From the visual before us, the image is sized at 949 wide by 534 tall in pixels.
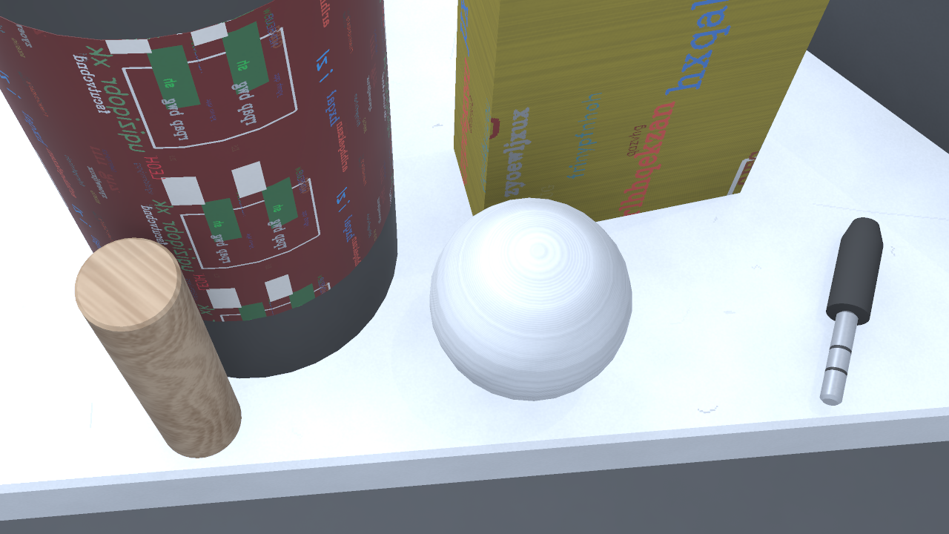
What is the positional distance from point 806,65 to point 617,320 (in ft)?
0.489

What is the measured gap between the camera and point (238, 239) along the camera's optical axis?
257mm

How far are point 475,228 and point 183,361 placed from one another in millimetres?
85

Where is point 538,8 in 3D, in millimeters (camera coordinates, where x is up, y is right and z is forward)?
(60, 15, 256)

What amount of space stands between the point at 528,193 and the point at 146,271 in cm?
12.5

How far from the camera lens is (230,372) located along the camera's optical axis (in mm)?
326

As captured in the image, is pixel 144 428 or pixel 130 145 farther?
pixel 144 428

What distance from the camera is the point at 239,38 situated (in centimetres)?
19.9

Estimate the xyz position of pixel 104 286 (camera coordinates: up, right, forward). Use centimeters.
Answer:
(-0.4, -8.1, 24.3)

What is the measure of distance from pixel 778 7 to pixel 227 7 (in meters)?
0.149

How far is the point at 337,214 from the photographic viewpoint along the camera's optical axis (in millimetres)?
272

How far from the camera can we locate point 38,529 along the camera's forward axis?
1147 millimetres

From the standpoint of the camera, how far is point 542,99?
28.9cm

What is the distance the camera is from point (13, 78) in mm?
214

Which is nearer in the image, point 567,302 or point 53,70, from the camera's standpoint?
point 53,70

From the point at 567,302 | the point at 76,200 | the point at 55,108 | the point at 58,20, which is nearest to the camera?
the point at 58,20

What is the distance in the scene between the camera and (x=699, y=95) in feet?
1.003

